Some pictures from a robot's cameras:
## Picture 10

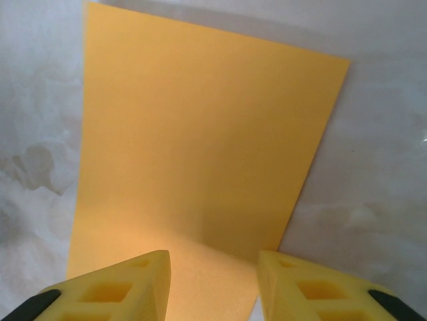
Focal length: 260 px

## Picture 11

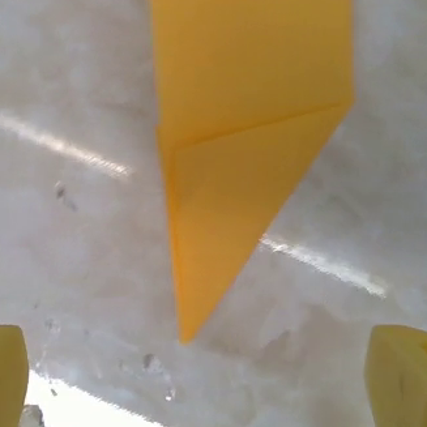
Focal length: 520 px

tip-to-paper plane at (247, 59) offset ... 24 millimeters right; 10 millimeters up; 160 millimeters forward.
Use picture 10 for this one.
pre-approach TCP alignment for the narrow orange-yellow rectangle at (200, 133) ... 5 millimeters left; 41 millimeters up.
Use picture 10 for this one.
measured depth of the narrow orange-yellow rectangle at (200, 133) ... 93 millimeters.
